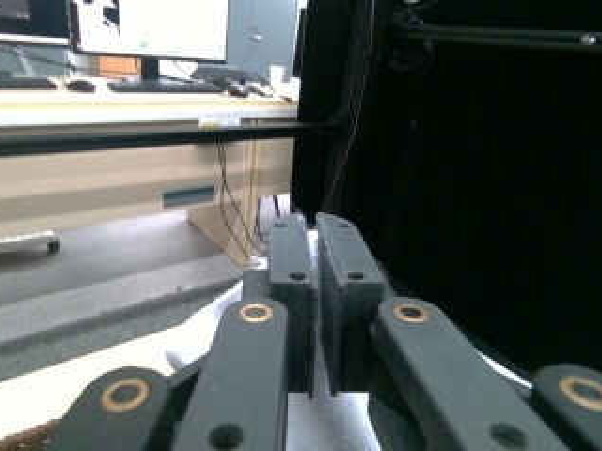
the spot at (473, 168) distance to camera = 4 feet
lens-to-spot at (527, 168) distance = 4 feet
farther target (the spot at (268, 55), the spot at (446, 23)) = The spot at (268, 55)
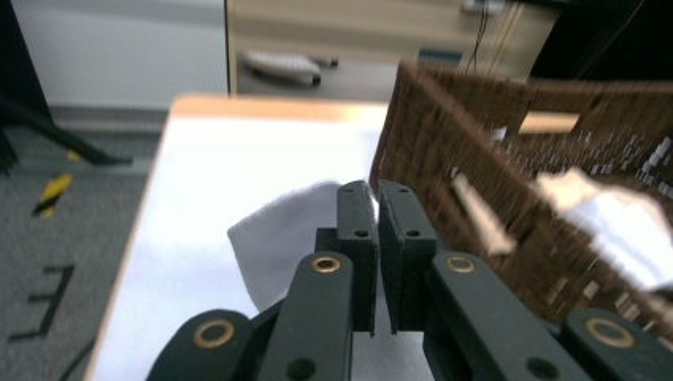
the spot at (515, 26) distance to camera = 5 feet
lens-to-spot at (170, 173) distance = 1 foot
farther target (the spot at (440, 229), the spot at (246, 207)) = The spot at (246, 207)
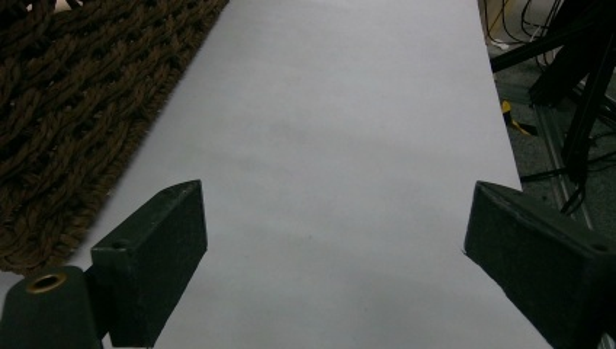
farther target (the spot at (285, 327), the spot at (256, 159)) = The spot at (256, 159)
